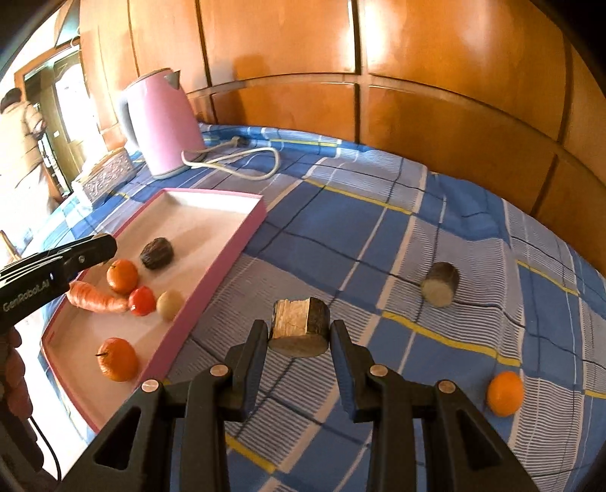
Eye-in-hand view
The z-distance from the camera to the wood chunk at pixel x=299, y=327 is 114 mm.
The distance between the lens and point x=277, y=275 is 228 mm.
Looking through the camera, point x=491, y=190 is about 305 mm away.
The camera sees point x=194, y=159 at a depth of 428 mm.
The range from the camera to point x=128, y=353 is 145 mm.
Comparing how far point x=313, y=440 and point x=292, y=384 are from the camera, the nearer is point x=313, y=440.
In this image, the depth of point x=440, y=223 is roughly 264 mm.
Measured in 3D, the distance from the wood chunk at pixel x=299, y=327 to point x=292, y=384 is 72 mm.
